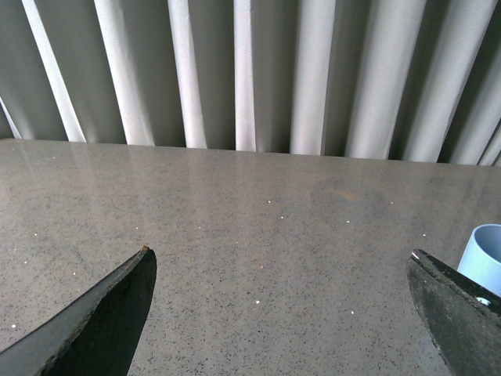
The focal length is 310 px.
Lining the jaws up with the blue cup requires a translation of 8.8in to the right and 5.7in down.
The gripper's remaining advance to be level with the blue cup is 6.2in.
